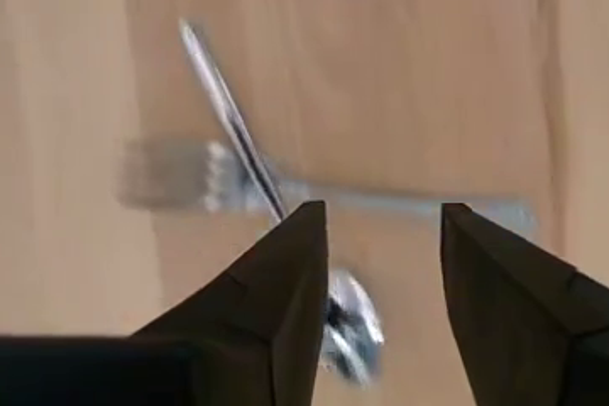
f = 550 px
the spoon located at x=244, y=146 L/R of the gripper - Left
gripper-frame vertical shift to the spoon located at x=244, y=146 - 3.0 centimeters down
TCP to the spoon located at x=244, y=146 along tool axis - 12.3 centimeters
